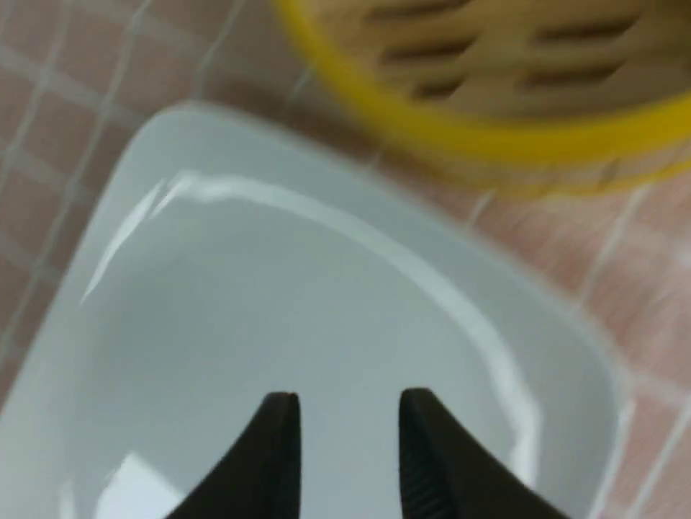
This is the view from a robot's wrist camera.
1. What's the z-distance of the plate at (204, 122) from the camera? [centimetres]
29.4
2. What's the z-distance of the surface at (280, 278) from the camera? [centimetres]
28.5
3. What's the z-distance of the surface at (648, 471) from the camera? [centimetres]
23.8
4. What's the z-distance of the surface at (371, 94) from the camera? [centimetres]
21.1
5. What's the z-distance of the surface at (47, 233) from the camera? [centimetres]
35.7
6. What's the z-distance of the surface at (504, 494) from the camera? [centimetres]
8.0
